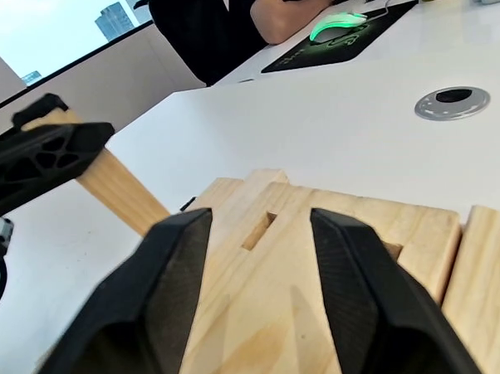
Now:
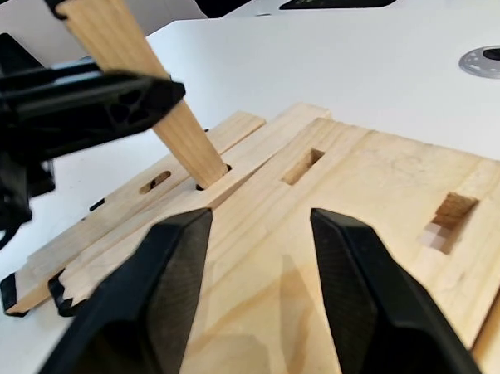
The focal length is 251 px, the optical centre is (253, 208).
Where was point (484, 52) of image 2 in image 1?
[437, 96]
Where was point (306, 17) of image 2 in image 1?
[280, 79]
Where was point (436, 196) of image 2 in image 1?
hidden
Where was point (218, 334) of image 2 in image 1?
out of view
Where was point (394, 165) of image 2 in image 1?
hidden
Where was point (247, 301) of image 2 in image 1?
[213, 372]
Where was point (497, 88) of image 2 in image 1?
[448, 128]
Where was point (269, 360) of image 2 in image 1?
out of view
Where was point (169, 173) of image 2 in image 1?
hidden
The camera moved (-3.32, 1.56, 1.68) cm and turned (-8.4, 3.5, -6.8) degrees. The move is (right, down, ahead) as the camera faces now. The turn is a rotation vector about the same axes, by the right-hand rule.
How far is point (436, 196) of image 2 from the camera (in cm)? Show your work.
In image 1: hidden, so can't triangulate
Depth by eye: about 12.4 cm
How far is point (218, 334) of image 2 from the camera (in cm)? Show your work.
In image 1: out of view, so can't triangulate
Depth by eye: about 11.0 cm
